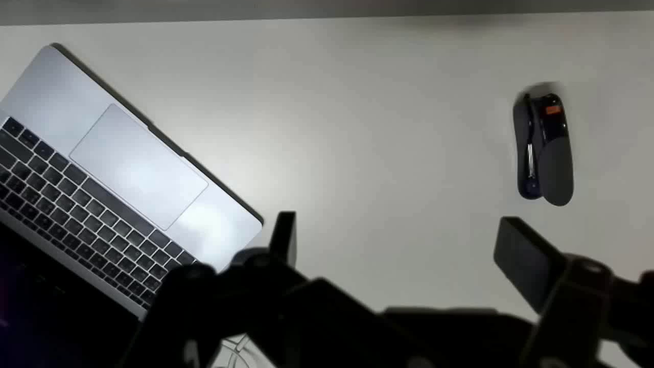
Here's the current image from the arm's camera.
Locate the unfolded laptop with one point.
=> x=122, y=176
Point to a black stapler, then give the depth in cm.
=> x=553, y=145, 41 cm
How far does the point at x=466, y=112 sit from the point at x=0, y=326 in cm? Round it.
=> 55 cm.
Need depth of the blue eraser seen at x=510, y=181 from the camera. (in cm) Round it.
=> I can't answer that: there isn't a blue eraser in the photo.
